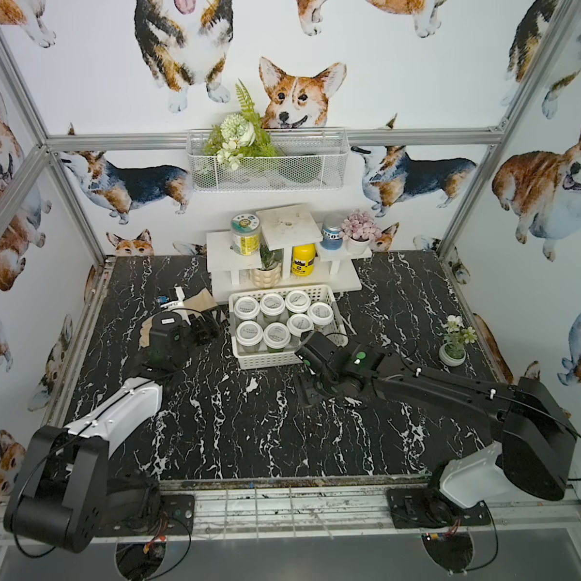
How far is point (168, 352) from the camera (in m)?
0.671
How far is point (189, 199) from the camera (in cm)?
110.3
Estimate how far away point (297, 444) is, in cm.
84.4
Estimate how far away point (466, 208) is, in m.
1.115
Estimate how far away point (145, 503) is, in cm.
63.6
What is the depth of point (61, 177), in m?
0.998
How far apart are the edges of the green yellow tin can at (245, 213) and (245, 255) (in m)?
0.116
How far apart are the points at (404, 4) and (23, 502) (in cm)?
107.4
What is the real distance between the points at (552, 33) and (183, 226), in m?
1.018
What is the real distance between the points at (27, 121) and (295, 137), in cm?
65.6
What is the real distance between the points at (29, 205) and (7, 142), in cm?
14.3
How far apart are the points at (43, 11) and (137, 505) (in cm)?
97.4
